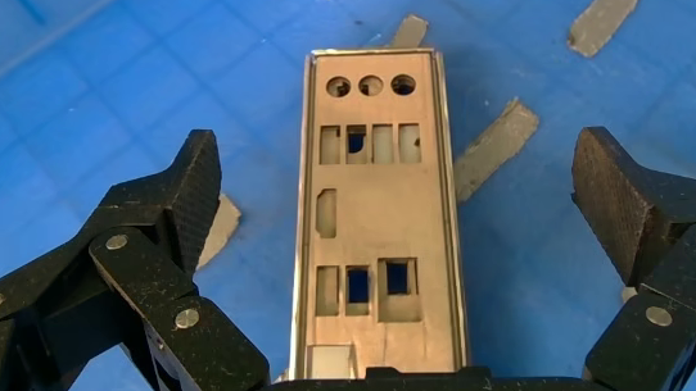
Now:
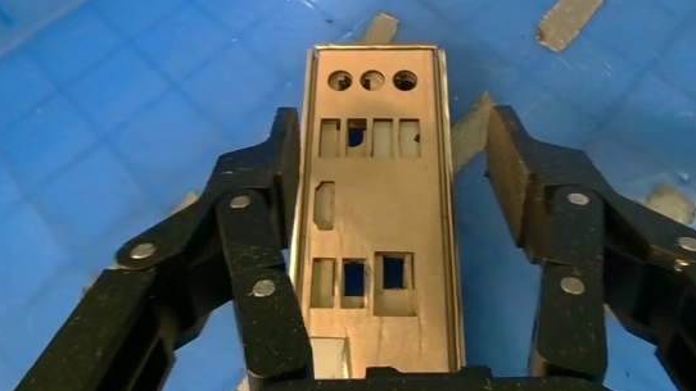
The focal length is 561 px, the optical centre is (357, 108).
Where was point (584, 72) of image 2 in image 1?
[616, 78]
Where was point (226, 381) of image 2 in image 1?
hidden
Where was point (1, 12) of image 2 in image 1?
[33, 10]
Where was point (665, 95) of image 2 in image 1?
out of view
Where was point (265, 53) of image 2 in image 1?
[293, 54]
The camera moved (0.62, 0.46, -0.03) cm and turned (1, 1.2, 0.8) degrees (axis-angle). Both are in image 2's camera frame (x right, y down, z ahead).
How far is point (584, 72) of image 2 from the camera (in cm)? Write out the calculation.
In image 1: (616, 78)
Lens distortion: small
Corrected for the turn = (616, 78) rotated by (-1, -1.2, -0.8) degrees = (601, 85)
Shift in x = 601 - 584 = 17 px
Pixels from centre = 601 - 357 = 244 px
Depth = (focal length · move right - pixels from centre · move ahead) / shift = (561 · 0.62 - 244 · (-0.03)) / 17 = (347.82 - (-7.32)) / 17 = 355.14 / 17 = 20.9 cm
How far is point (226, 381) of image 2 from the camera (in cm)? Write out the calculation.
In image 1: hidden, so can't triangulate
Depth by eye ≈ 15.8 cm
